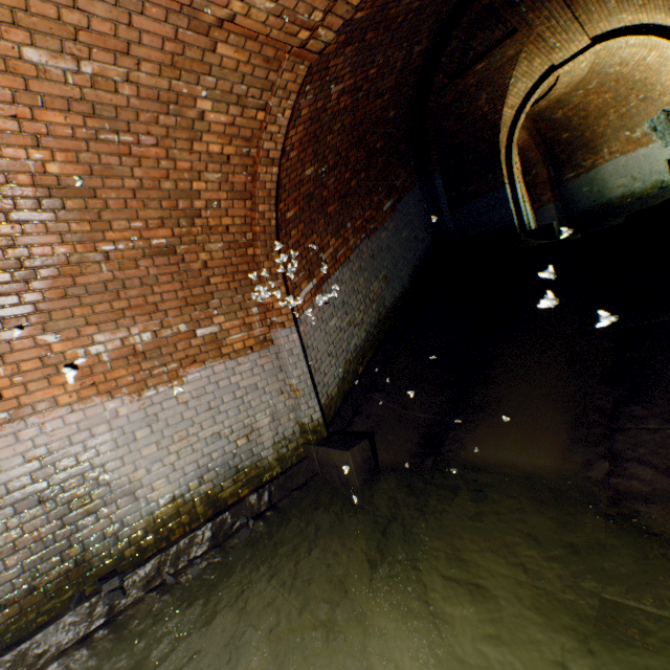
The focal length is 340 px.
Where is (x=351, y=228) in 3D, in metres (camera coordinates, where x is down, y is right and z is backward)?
(-1.82, 0.28, -5.72)

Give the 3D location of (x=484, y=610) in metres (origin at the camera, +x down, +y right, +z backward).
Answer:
(2.07, 1.12, -2.52)

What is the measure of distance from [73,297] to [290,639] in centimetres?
343

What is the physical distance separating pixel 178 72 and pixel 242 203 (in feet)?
4.43

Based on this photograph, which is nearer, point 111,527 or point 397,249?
point 111,527

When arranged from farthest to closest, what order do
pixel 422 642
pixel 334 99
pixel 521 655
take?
pixel 334 99 → pixel 422 642 → pixel 521 655

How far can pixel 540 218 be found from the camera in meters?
13.9

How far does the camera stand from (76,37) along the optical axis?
2.24 meters

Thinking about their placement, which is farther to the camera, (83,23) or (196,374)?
(196,374)

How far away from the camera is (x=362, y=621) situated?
8.93ft

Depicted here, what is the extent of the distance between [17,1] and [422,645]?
491cm

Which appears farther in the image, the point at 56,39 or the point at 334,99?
the point at 334,99

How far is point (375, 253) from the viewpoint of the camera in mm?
6086

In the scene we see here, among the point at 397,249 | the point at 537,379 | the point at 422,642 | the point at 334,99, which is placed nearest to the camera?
the point at 422,642

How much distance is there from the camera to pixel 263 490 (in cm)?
400

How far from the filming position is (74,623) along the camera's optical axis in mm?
2785

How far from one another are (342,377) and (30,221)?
3915mm

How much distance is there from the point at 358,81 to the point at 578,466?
5.44 metres

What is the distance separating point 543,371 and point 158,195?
4.73m

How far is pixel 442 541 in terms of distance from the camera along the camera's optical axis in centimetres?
327

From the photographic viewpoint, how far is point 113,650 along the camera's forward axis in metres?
2.70

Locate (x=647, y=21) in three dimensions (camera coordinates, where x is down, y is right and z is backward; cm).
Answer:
(-728, 725, -778)

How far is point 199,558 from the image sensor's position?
333 cm
